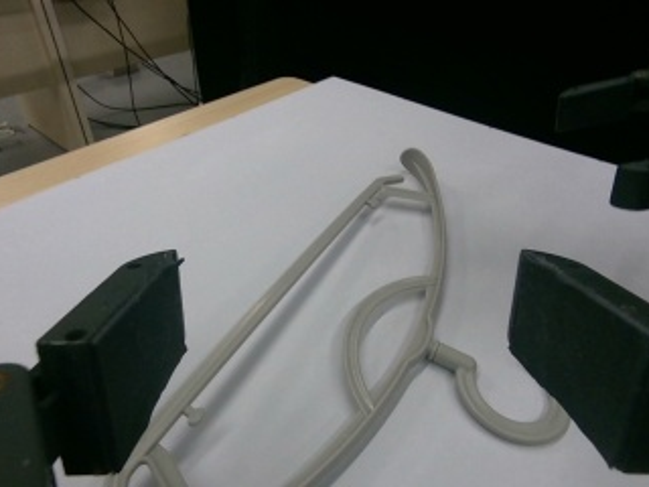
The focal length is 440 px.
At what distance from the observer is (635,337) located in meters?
0.069

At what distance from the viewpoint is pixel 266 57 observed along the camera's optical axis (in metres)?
1.381

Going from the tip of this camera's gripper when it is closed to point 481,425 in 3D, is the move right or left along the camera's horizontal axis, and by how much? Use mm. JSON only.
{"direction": "right", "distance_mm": 82}

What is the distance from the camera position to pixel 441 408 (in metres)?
0.257

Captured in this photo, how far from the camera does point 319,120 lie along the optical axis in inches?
21.44

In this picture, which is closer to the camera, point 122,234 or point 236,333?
point 236,333

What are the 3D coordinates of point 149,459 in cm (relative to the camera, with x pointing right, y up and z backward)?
(-9.0, -11.1, -22.3)

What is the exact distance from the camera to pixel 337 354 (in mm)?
283

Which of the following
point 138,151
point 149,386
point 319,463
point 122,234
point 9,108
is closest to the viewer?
point 149,386

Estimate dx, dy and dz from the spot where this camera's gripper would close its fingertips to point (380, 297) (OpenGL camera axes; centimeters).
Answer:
(3.3, -3.0, -19.9)

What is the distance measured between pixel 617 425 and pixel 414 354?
208 mm

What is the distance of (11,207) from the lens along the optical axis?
14.94 inches

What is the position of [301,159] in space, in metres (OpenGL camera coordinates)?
(-0.025, 0.090, -0.470)

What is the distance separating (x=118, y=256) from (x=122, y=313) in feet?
0.974

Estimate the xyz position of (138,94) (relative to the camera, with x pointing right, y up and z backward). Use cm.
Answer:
(-92.1, 74.0, -215.1)

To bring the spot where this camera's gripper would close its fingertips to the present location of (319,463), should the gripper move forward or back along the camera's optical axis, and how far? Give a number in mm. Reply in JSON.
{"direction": "forward", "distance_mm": 112}

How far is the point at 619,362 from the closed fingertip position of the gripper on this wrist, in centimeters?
6.0

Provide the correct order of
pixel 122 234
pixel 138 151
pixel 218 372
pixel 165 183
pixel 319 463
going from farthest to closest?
1. pixel 138 151
2. pixel 165 183
3. pixel 122 234
4. pixel 218 372
5. pixel 319 463

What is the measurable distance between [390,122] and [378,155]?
87 millimetres

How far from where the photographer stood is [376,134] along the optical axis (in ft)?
1.712

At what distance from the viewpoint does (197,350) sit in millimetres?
278

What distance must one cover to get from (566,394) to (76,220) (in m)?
0.390

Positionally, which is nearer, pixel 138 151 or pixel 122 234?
pixel 122 234

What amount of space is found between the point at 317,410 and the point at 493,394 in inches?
4.20

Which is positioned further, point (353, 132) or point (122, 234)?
point (353, 132)

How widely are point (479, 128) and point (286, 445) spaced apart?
449 millimetres

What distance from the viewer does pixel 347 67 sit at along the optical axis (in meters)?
1.182
